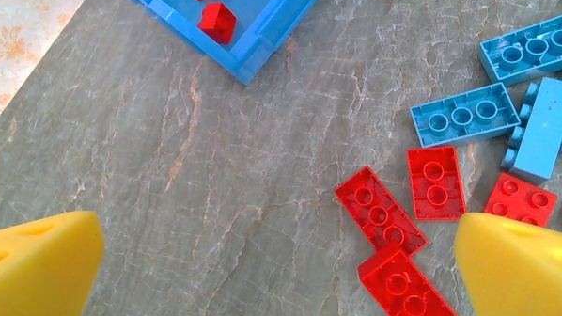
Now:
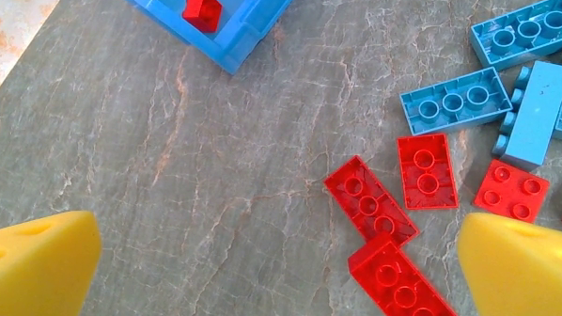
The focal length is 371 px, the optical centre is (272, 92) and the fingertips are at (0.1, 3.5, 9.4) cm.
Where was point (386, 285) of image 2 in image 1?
[396, 294]
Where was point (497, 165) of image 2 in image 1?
[505, 179]
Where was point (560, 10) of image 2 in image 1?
out of view
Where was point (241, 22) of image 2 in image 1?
[256, 34]
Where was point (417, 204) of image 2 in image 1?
[427, 215]
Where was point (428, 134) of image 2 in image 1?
[437, 147]
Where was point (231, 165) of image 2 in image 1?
[243, 173]
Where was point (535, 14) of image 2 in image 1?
[542, 32]
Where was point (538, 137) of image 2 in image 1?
[546, 152]
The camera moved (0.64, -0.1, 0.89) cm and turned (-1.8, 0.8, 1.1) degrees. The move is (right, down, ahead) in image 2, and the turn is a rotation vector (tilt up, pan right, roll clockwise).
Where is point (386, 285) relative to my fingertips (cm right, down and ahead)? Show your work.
In image 1: (396, 294)
Lens distortion: small
Corrected for the turn = (396, 294) rotated by (1.8, -0.8, -1.1) degrees = (392, 276)
Shift in y = 276 - 285 = -9 px, too small to triangulate
Depth by eye ≈ 21.6 cm
Right of the camera ≈ 6.7 cm
Down from the camera ≈ 11.4 cm
From the fingertips = (right, down, depth) - fingertips = (6.7, 11.4, 21.6) - (0.1, 3.5, 9.4) = (6.6, 7.9, 12.2) cm
Between the fingers? no
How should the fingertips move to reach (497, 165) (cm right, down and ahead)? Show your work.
In image 1: (505, 179)
Lens distortion: small
Corrected for the turn = (505, 179) rotated by (1.8, -0.8, -1.1) degrees = (498, 162)
Shift in y = 162 - 165 = -3 px, too small to triangulate
Depth by eye ≈ 22.9 cm
Right of the camera ≈ 14.1 cm
Down from the camera ≈ 4.6 cm
From the fingertips = (right, down, depth) - fingertips = (14.1, 4.6, 22.9) - (0.1, 3.5, 9.4) = (14.0, 1.1, 13.5) cm
Between the fingers? no
